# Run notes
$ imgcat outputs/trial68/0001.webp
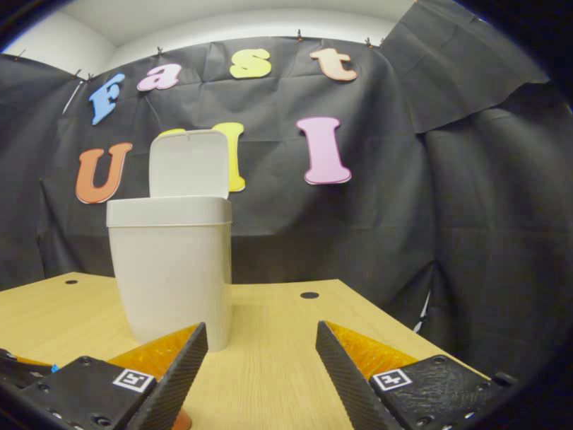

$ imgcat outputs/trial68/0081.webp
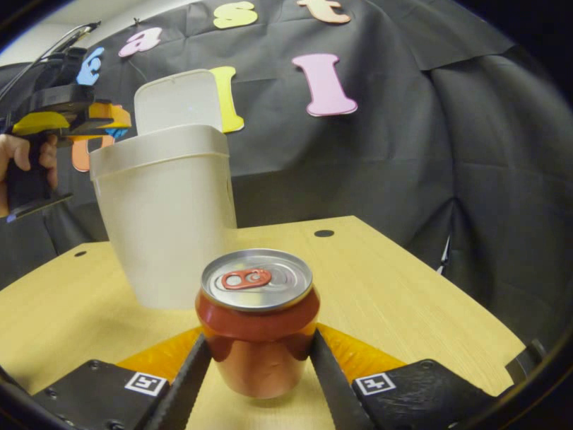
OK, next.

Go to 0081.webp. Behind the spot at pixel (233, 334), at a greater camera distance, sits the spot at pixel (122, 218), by one hundred seventy-five millimetres.
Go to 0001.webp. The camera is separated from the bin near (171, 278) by two hundred ninety-two millimetres.
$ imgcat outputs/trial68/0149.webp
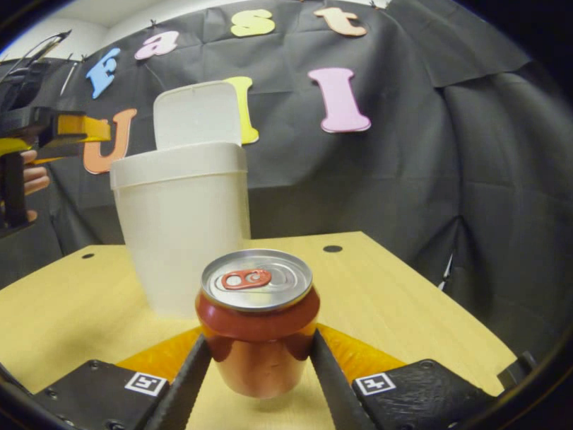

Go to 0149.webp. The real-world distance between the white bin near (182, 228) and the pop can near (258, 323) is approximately two hundred forty-two millimetres.
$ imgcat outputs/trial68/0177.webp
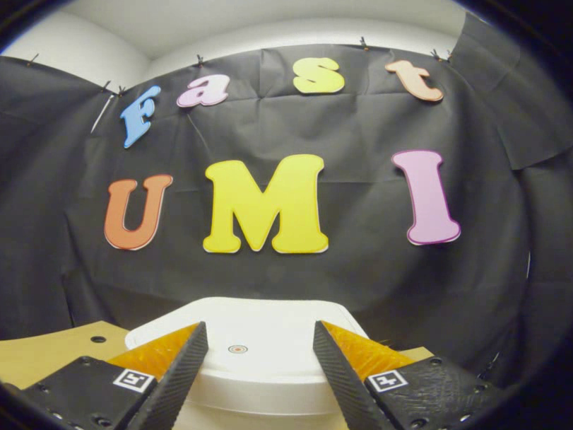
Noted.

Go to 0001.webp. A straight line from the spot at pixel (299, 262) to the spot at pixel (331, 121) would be six hundred twelve millimetres long.
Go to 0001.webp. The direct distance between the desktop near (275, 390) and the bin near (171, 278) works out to two hundred forty-three millimetres.
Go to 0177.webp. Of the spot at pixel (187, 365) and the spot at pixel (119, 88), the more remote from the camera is the spot at pixel (119, 88).
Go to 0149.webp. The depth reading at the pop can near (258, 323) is eighty-five millimetres.
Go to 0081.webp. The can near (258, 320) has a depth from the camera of eighty-six millimetres.
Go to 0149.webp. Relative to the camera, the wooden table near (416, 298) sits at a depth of three hundred thirty-one millimetres.
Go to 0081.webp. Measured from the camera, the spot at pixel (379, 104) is six hundred thirty-six millimetres away.
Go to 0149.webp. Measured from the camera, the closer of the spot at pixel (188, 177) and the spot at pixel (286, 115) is the spot at pixel (188, 177).
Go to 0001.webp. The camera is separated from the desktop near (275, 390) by two hundred seventeen millimetres.
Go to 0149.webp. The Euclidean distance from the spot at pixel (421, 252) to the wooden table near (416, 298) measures five hundred twelve millimetres.
